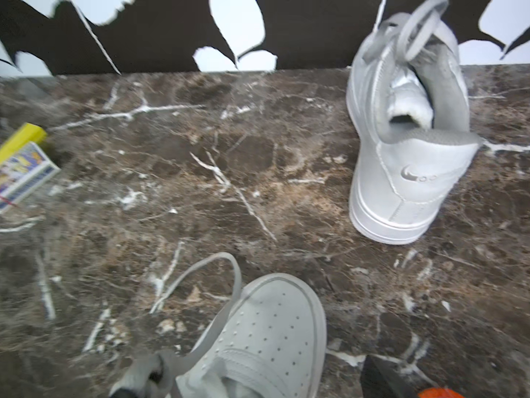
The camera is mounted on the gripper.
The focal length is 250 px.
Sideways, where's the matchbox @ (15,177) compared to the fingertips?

left by 0.329 m

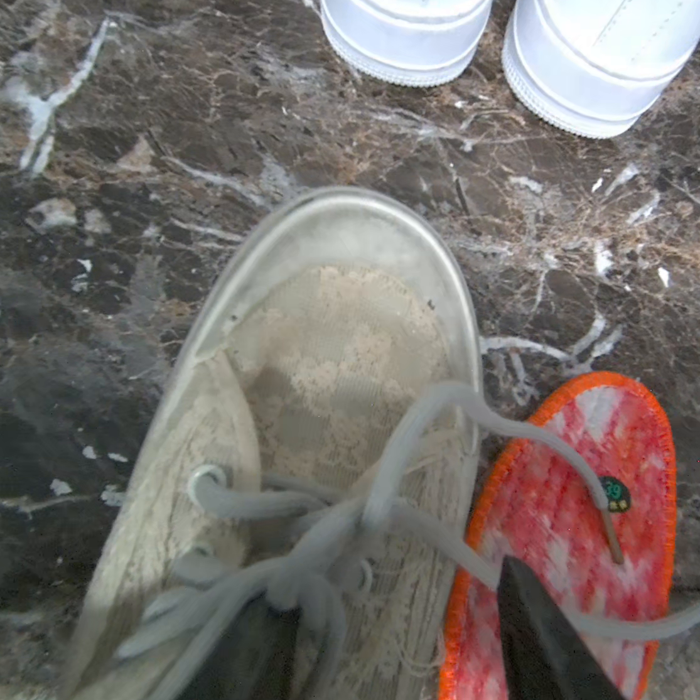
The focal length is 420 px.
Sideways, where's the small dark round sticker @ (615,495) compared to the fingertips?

right by 0.084 m

